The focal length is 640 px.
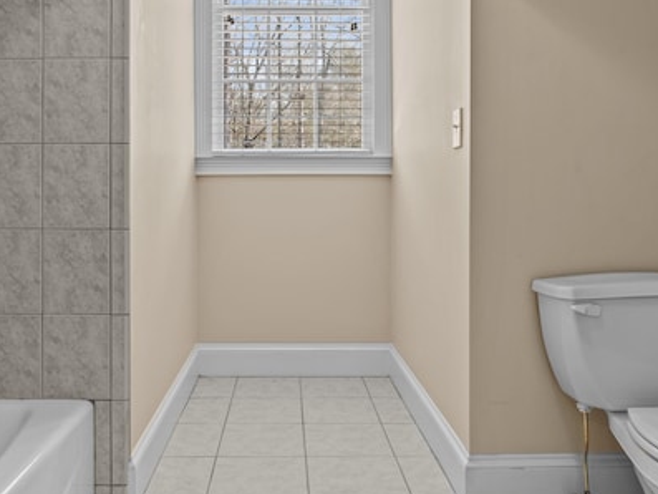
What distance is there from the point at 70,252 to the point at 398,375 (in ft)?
5.60

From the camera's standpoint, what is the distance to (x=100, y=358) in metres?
1.82

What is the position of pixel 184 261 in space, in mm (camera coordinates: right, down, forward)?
(-633, 61, 2785)

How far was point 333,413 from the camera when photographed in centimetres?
270

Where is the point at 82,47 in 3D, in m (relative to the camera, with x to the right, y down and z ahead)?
(-0.70, -0.56, 1.74)

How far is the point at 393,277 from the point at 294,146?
2.73 ft

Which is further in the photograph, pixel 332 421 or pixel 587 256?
pixel 332 421

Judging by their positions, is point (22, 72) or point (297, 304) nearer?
point (22, 72)

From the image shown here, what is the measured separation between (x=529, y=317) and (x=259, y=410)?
1.26 m

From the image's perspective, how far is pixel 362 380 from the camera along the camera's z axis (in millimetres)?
3166

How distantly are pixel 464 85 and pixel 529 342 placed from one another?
2.53 ft

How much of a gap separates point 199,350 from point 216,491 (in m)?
1.21

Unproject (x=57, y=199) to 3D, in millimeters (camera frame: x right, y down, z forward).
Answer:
(-774, -134, 1777)

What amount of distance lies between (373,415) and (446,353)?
63 centimetres

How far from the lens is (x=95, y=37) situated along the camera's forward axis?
5.71 ft

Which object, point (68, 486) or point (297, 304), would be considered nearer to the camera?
point (68, 486)

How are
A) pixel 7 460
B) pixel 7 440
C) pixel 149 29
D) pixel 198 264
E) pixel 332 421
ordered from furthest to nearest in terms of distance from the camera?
pixel 198 264, pixel 332 421, pixel 149 29, pixel 7 440, pixel 7 460

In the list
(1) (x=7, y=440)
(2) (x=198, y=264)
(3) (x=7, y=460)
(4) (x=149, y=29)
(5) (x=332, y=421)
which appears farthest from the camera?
(2) (x=198, y=264)

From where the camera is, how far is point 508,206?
1893mm

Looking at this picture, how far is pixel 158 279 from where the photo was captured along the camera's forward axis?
223 cm

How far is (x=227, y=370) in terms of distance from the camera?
3.18m

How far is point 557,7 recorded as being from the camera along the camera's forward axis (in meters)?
1.86

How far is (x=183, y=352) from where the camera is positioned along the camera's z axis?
2813 millimetres
